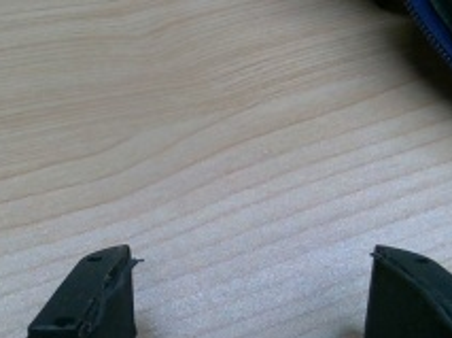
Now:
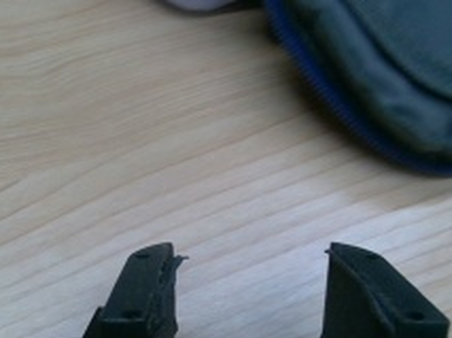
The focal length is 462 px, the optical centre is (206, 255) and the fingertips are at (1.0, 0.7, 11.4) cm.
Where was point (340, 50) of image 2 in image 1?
out of view
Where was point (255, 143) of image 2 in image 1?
[369, 107]
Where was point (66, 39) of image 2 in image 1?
[167, 0]
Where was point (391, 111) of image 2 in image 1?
out of view
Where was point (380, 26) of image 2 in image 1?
out of view
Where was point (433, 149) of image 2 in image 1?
out of view
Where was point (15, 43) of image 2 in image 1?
[119, 3]
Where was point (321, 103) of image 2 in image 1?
[445, 66]
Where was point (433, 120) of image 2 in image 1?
out of view
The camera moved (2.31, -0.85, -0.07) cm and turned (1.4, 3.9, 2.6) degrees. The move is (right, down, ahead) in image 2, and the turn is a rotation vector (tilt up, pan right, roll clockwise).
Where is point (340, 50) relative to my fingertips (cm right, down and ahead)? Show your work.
Same point in image 1: out of view, so can't triangulate
Estimated depth ~ 13.4 cm
Right of the camera = (x - centre x) * depth / focal length = (340 - 206) * 13.4 / 462 = 3.9 cm
Down from the camera = (y - centre y) * depth / focal length = (50 - 255) * 13.4 / 462 = -5.9 cm
From the fingertips = (right, down, depth) - fingertips = (3.9, -5.9, 13.4) - (1.0, 0.7, 11.4) = (2.9, -6.6, 2.0) cm
Is that point where the fingertips would close? no
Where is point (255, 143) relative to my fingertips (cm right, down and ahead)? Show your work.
Same point in image 1: (369, 107)
Lens distortion: small
With the camera's turn undone = (369, 107) rotated by (-1.4, -3.9, -2.6) degrees = (327, 116)
Shift in x = 327 - 255 = 72 px
Pixels from centre = 327 - 206 = 121 px
Depth = (focal length * move right - pixels from centre * move ahead) / shift = (462 * 2.31 - 121 * (-0.07)) / 72 = (1067.22 - (-8.47)) / 72 = 1075.69 / 72 = 14.9 cm
Right of the camera = (x - centre x) * depth / focal length = (255 - 206) * 14.9 / 462 = 1.6 cm
Down from the camera = (y - centre y) * depth / focal length = (143 - 255) * 14.9 / 462 = -3.6 cm
From the fingertips = (right, down, depth) - fingertips = (1.6, -3.6, 14.9) - (1.0, 0.7, 11.4) = (0.6, -4.3, 3.5) cm
Is that point where the fingertips would close? no
